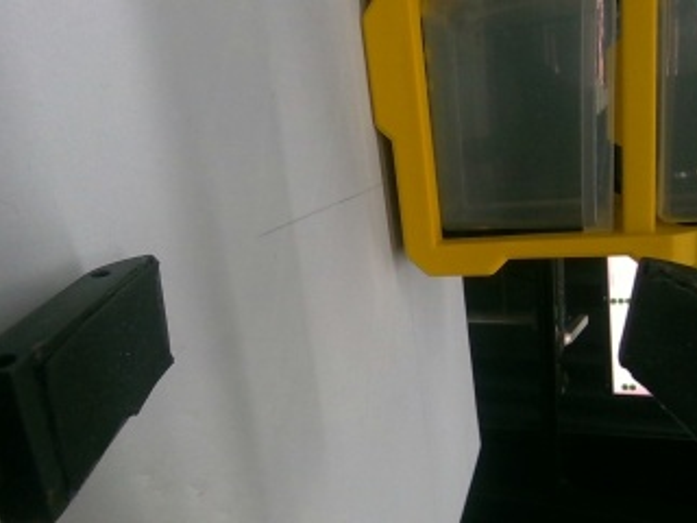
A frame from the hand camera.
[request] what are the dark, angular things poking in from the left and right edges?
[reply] they look like the fingers of the gripper.
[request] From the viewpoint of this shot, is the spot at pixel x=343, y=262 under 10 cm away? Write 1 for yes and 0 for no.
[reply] 0
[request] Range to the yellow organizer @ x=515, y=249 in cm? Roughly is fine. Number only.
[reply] 22
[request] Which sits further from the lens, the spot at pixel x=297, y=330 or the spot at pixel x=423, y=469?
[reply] spot at pixel x=423, y=469
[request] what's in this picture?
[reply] a yellow-framed organizer with clear plastic compartments sits by a pale surface, with black gripper fingers at both sides and a dark area at the lower right.
